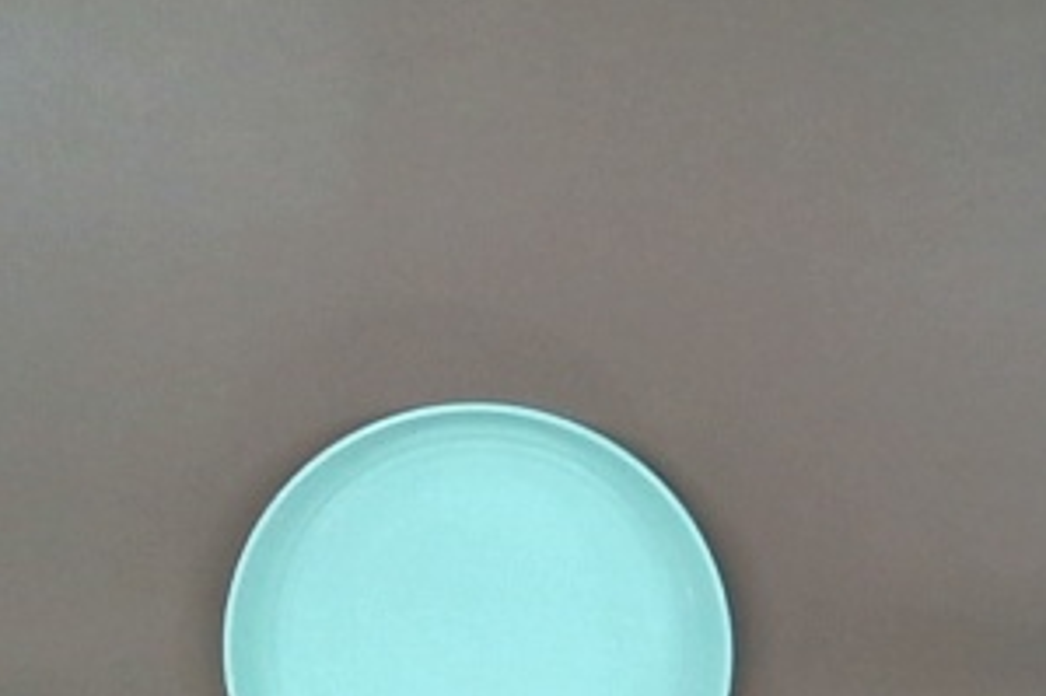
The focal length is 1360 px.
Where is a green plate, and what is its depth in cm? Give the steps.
Pixel: (477, 652)
Endpoints: (225, 650), (732, 650)
Span in pixels = 732 - 225 = 507 px
Actual span ≈ 19.9 cm
Depth = focal length × actual span / span in pixels = 1360 × 19.9 / 507 = 53.4 cm
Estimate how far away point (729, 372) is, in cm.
53.6
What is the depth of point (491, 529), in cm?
54.2
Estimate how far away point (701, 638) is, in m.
0.537
